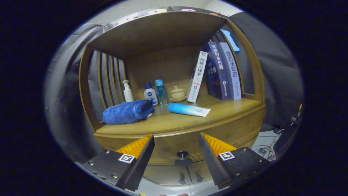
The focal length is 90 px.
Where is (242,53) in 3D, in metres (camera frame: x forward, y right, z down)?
(0.507, 0.590, -0.492)

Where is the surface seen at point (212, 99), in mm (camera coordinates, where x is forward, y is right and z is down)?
(347, 151, -13)

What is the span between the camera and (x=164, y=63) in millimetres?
474

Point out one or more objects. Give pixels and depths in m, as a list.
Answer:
- countertop [174,123]: 0.196 m
- drawer [187,142]: 0.170 m

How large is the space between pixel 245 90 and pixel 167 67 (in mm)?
677

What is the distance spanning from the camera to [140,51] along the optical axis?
407mm

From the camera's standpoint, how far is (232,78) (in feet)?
0.816

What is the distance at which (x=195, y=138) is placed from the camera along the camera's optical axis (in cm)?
16.9

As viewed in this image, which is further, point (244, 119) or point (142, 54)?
point (142, 54)

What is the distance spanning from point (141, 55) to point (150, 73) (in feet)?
0.539

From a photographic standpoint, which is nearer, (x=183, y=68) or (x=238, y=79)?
(x=238, y=79)

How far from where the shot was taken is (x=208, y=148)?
0.091 m

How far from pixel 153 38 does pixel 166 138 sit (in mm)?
459

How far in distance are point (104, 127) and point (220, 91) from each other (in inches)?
17.62

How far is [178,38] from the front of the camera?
34.3cm

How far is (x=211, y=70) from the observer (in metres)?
0.331

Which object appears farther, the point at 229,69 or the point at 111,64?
the point at 111,64

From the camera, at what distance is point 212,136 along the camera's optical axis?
169 mm
